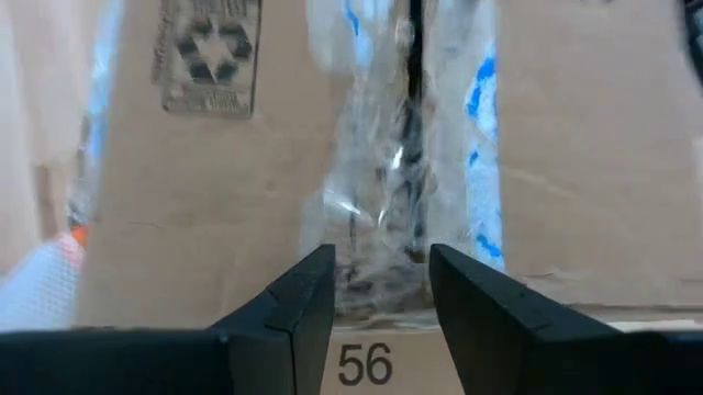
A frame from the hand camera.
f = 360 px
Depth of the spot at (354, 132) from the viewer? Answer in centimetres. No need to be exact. 12 centimeters
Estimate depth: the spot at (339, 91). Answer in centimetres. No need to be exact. 12 centimeters
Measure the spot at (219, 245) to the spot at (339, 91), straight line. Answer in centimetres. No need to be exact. 7 centimeters
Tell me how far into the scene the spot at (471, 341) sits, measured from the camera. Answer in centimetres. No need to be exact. 8 centimeters
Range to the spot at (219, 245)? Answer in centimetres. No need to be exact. 11 centimeters
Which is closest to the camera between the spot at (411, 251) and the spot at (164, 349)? the spot at (164, 349)
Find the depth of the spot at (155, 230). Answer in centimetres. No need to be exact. 11 centimeters
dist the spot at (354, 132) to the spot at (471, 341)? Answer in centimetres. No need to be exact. 7 centimeters
